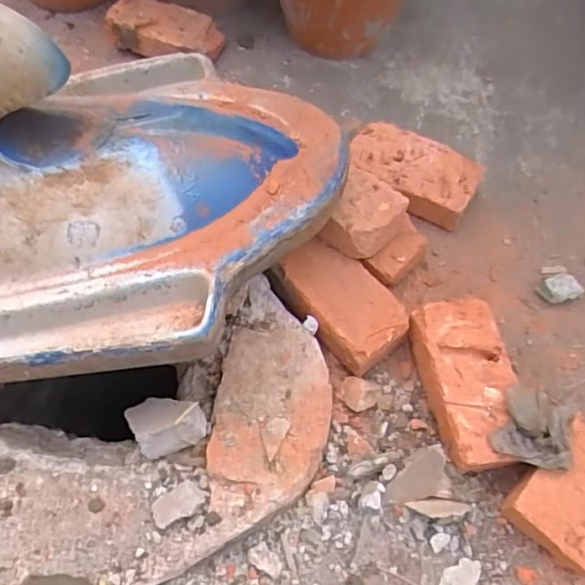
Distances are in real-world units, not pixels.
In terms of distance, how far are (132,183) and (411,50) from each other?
1.864 ft

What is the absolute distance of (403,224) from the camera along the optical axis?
0.597 meters

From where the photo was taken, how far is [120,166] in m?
0.459

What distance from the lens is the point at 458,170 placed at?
64.0 cm

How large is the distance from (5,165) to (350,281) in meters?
0.332

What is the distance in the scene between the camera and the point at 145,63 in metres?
0.651

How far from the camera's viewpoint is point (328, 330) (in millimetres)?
541

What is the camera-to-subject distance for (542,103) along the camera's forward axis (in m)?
0.781

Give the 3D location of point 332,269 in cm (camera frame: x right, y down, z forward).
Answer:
(4.2, -2.4, 56.7)

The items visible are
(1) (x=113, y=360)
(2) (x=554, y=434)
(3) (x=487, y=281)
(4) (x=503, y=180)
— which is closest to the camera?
(1) (x=113, y=360)

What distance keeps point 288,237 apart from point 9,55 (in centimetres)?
25.3

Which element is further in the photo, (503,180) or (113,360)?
(503,180)

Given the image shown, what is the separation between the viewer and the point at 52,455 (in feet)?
1.687

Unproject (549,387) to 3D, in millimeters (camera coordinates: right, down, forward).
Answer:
(264, 97, 555)

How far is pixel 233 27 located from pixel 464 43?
0.371 metres

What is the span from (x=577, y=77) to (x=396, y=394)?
2.020 feet

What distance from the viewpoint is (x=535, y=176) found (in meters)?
0.699

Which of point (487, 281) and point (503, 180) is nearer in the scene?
point (487, 281)

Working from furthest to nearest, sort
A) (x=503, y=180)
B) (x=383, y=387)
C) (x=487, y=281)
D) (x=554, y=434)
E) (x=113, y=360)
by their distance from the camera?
(x=503, y=180) → (x=487, y=281) → (x=383, y=387) → (x=554, y=434) → (x=113, y=360)

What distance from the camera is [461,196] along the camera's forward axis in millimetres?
626

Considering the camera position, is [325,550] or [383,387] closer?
[325,550]

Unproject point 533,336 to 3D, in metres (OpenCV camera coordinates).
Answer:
(0.262, 0.048, 0.587)

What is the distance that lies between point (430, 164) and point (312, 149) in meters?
0.191
